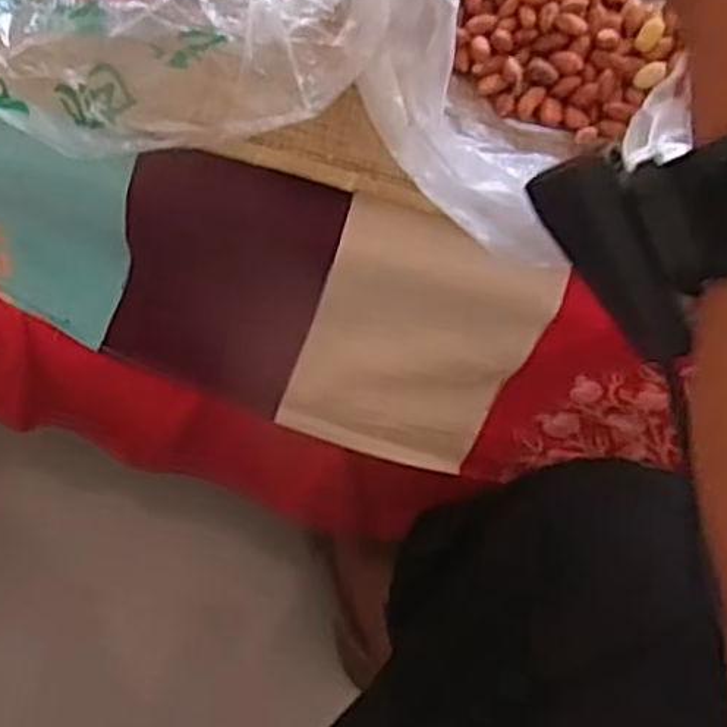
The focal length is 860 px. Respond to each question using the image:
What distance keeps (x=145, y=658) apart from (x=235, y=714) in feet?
0.42

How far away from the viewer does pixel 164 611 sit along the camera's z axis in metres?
1.09

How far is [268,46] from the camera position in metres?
0.39

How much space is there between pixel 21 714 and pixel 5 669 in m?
0.06

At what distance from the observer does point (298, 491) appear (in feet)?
2.01

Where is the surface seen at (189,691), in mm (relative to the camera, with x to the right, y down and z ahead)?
(-221, 403, 1097)

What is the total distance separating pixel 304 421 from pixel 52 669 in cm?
71.8

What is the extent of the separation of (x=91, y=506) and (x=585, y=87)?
0.82 metres

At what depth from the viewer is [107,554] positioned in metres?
1.07

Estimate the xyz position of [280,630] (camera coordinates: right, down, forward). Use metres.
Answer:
(-0.110, 0.332, 1.121)

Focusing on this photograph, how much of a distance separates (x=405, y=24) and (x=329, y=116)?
0.06 metres

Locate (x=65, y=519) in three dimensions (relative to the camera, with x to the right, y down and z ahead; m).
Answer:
(-0.368, 0.193, 1.040)

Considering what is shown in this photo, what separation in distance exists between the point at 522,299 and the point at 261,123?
162mm

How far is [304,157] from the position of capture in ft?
1.35

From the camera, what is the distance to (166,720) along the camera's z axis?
1.09m

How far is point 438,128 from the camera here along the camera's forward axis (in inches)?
15.58

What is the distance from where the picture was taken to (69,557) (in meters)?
1.05

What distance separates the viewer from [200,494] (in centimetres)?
109.7
